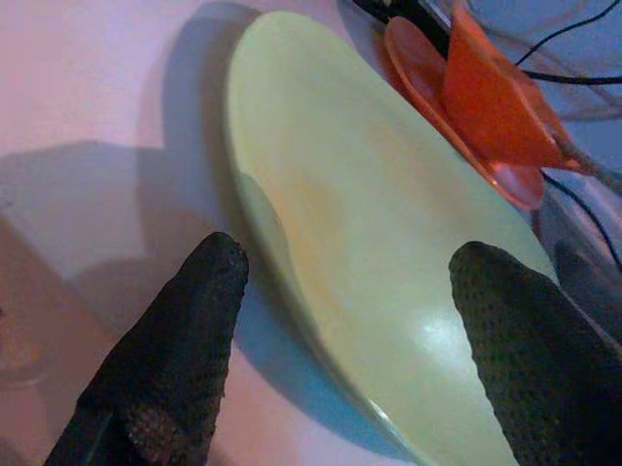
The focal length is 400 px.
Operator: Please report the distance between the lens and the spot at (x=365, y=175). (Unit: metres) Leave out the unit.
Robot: 0.20
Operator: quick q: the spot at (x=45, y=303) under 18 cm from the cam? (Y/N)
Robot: Y
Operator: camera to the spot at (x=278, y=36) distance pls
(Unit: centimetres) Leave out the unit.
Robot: 17
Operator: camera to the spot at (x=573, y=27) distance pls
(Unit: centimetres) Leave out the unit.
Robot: 43
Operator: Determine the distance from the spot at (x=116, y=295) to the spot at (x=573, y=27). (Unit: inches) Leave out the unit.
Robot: 21
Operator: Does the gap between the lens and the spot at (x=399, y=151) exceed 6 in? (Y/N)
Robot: Y
